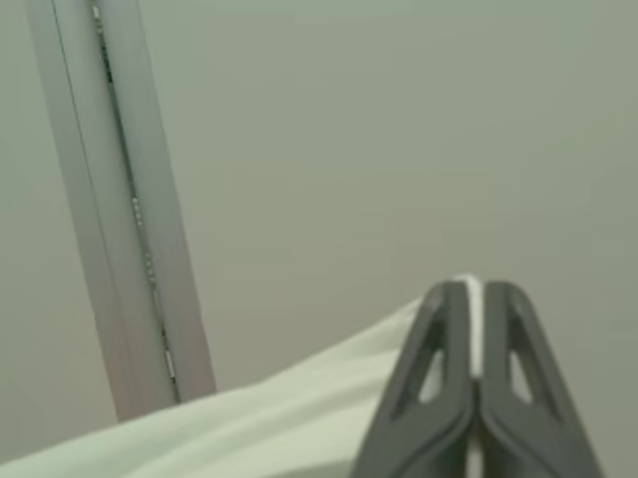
Which one's further back, the surface at (635, 469) or the surface at (28, 109)? the surface at (28, 109)
How far is the surface at (302, 322) from me, looking through this camera? approx. 0.553 m
What's the depth of the surface at (293, 47) in this frame? approx. 0.545 m
For the log: distance between the surface at (28, 109) and the surface at (157, 44)? approx. 0.100 m
How far would I have to move to get from the surface at (302, 322) to the surface at (112, 246) in a straight line? approx. 0.143 m
The surface at (157, 44): less than 1.2 m from camera? yes
